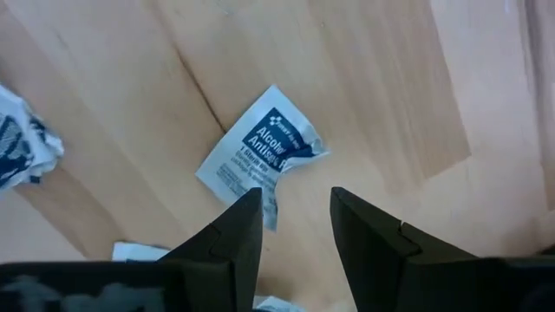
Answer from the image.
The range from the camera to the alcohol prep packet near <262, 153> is 12 cm.
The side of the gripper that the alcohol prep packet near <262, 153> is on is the left.
